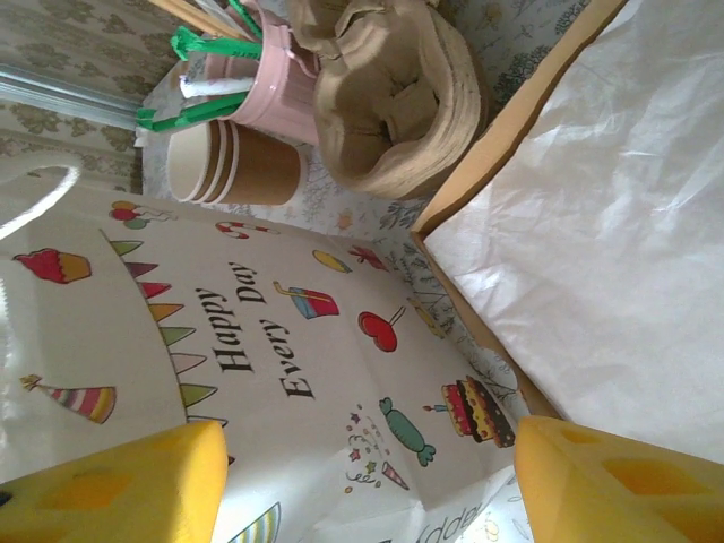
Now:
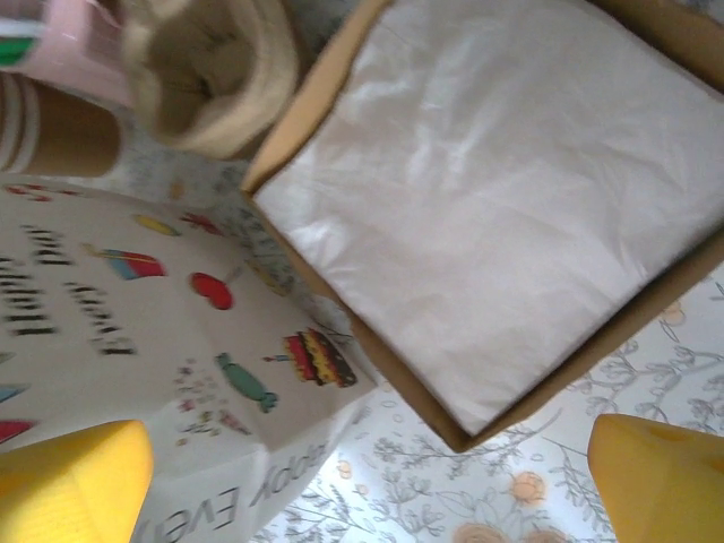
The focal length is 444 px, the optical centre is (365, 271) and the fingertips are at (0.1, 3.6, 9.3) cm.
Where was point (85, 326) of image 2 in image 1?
[273, 364]
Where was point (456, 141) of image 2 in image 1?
[666, 194]
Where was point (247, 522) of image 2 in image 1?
out of view
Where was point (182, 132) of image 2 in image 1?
[362, 175]
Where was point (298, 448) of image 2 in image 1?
[452, 509]
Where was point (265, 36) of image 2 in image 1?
[453, 85]
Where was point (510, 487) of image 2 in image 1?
out of view
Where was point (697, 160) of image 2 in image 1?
out of view
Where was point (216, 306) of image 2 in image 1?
[382, 348]
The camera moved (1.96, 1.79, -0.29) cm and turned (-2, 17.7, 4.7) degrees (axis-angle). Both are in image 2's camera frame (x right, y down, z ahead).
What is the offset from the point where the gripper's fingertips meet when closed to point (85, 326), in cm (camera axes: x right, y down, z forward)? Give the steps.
Match in image 1: (273, 364)
Lens distortion: small
With the camera's turn undone = (273, 364) rotated by (2, -17.7, -4.7) degrees = (125, 372)
Parallax in y = 372 − 326 = 46 px
Pixels from centre = 372 − 271 = 101 px
Depth = (focal length × move down − pixels from centre × move ahead) ÷ parallax = (444 × 1.79 − 101 × (-0.29)) ÷ 46 = (794.76 − (-29.29)) ÷ 46 = 824.05 ÷ 46 = 17.9 cm
Right of the camera ≈ -11.5 cm
Down from the camera ≈ 2.3 cm
Offset = (right, down, depth) − fingertips = (-11.5, 2.3, 17.9) − (0.1, 3.6, 9.3) = (-11.6, -1.3, 8.6) cm
If I closed now, would that point be between the fingertips? no
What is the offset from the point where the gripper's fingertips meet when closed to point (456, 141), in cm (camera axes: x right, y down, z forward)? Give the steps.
Match in image 1: (666, 194)
Lens distortion: small, but there's too little parallax to triangulate reliably
Depth by eye ≈ 24.0 cm
Right of the camera = (x − centre x) × depth ÷ focal length = (456 − 365) × 24.0 ÷ 444 = 4.9 cm
Down from the camera = (y − centre y) × depth ÷ focal length = (141 − 271) × 24.0 ÷ 444 = -7.0 cm
Offset = (right, down, depth) − fingertips = (4.9, -7.0, 24.0) − (0.1, 3.6, 9.3) = (4.8, -10.6, 14.7) cm
If I closed now, would that point be between the fingertips? no
